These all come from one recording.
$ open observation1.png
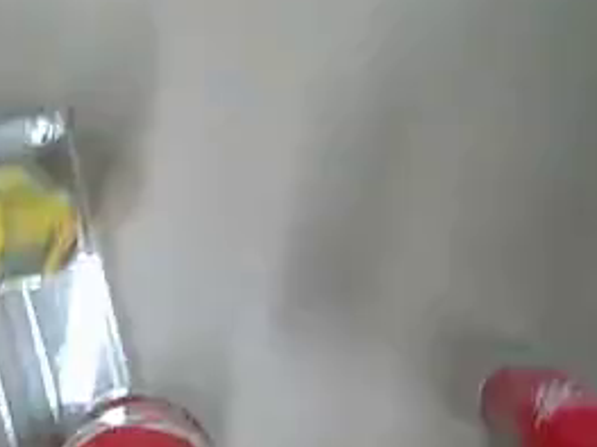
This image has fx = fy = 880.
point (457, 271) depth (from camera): 53.8 centimeters
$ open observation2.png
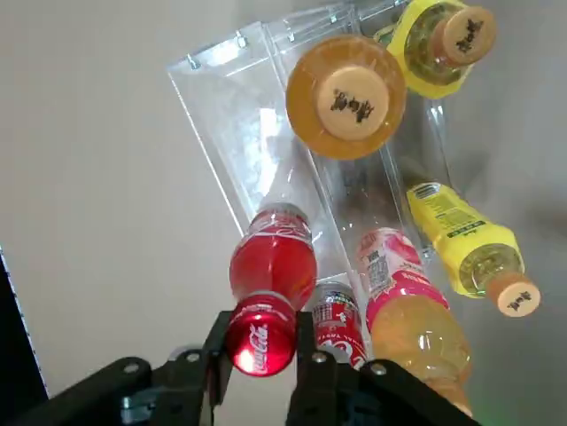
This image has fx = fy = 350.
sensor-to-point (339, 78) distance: 13.3 centimeters
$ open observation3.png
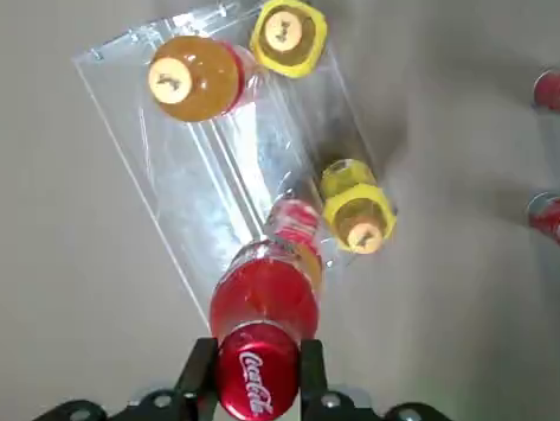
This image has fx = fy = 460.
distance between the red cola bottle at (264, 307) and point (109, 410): 70.9 centimeters
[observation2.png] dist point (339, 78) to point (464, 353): 20.2 centimeters
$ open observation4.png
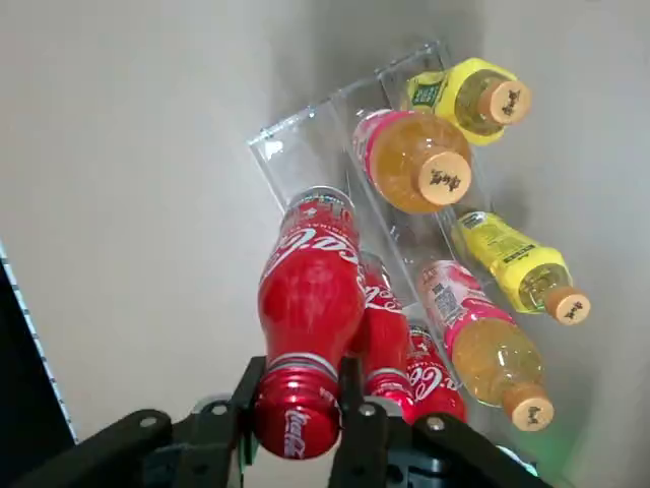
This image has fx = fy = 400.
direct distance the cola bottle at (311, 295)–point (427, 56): 39.7 centimeters
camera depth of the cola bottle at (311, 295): 16.6 centimeters
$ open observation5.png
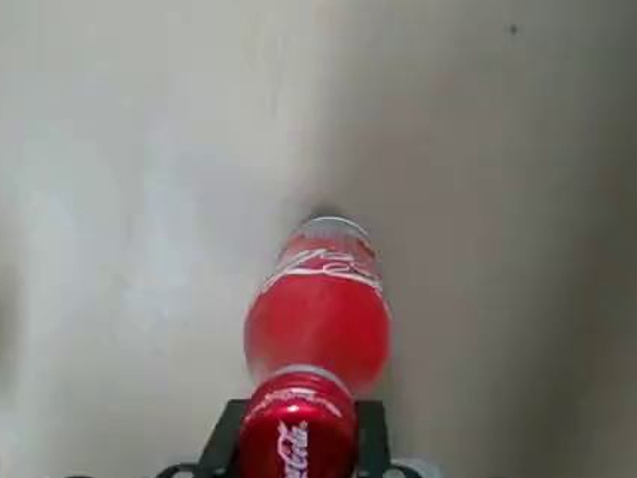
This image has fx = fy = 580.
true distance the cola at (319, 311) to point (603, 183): 20.5 centimeters
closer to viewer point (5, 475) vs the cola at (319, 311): the cola at (319, 311)
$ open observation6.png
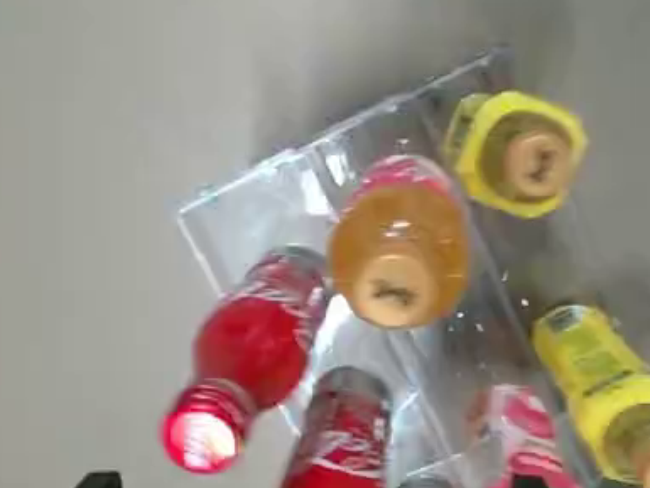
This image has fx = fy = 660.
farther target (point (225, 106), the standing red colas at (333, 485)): point (225, 106)
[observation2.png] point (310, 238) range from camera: 22.8 centimeters
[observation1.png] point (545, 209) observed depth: 53.7 centimeters
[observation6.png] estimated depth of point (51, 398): 61.5 centimeters
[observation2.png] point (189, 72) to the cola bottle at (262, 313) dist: 20.1 centimeters
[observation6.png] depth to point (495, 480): 36.4 centimeters
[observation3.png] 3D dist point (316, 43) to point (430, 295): 40.0 centimeters
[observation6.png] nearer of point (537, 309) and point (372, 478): point (372, 478)
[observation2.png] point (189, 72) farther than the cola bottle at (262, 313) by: 12.5 centimeters
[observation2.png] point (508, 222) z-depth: 44.7 centimeters
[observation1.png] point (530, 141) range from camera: 53.6 centimeters
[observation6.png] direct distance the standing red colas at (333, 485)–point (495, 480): 12.3 centimeters
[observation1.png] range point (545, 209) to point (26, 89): 31.6 centimeters
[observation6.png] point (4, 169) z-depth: 57.2 centimeters
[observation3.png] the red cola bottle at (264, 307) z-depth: 16.2 centimeters
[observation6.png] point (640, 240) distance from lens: 51.4 centimeters
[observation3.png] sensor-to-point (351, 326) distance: 66.2 centimeters
